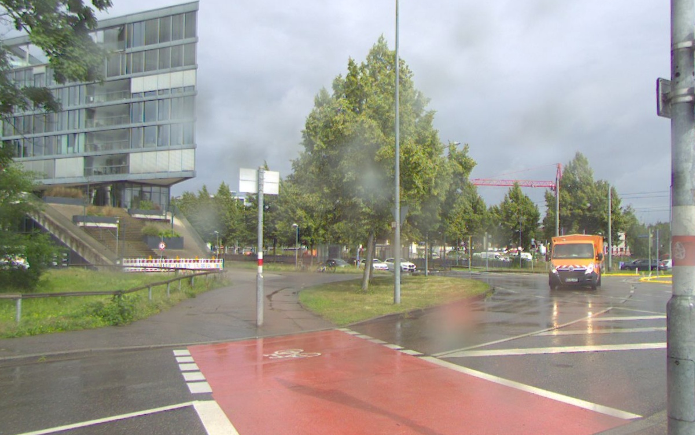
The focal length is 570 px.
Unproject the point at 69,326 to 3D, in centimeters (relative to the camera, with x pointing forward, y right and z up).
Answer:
(1091, -551, -208)

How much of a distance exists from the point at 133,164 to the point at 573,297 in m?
54.4

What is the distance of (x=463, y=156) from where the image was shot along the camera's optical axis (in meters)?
31.9

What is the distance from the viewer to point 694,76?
301cm

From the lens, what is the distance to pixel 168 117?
6488cm

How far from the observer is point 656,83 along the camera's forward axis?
3227 mm

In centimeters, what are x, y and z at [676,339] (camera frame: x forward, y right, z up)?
(1052, 587, -210)

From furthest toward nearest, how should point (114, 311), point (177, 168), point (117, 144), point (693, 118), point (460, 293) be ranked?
point (117, 144), point (177, 168), point (460, 293), point (114, 311), point (693, 118)

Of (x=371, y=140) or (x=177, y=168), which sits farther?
(x=177, y=168)

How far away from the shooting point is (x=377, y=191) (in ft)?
74.1

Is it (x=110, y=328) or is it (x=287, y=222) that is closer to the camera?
(x=110, y=328)

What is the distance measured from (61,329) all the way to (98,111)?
67.9m

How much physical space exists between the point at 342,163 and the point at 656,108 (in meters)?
20.0

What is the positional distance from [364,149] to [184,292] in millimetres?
9111

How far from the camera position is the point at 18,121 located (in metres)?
13.8

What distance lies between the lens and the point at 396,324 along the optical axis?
1778 cm

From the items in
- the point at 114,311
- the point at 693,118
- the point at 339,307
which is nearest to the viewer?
the point at 693,118

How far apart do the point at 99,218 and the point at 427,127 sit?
124 feet

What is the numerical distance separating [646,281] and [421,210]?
26864 millimetres

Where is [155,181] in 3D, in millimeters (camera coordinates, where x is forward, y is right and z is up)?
(71560, -24556, 4426)

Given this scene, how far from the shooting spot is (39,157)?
71.8 m

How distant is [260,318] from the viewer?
12598 mm
